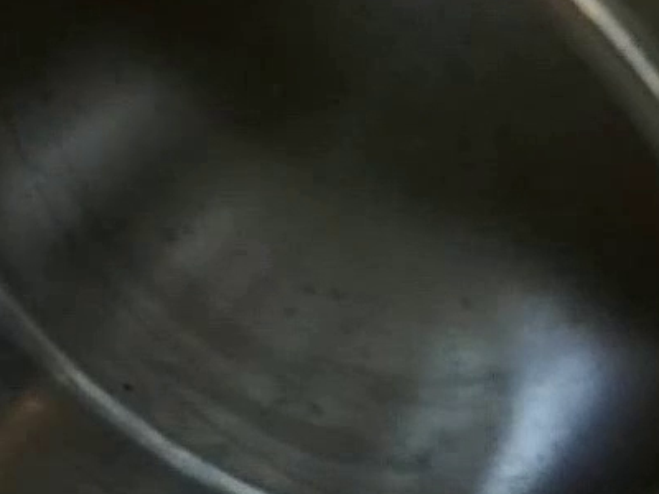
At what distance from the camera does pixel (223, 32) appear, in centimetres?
Its depth is about 25cm.
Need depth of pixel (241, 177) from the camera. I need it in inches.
The depth is 10in.
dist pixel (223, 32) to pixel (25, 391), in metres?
Straight line: 0.10m.
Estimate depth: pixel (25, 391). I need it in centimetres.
Estimated at 29cm.
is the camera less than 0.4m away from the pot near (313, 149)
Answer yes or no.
yes
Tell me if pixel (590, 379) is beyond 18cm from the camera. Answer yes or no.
yes
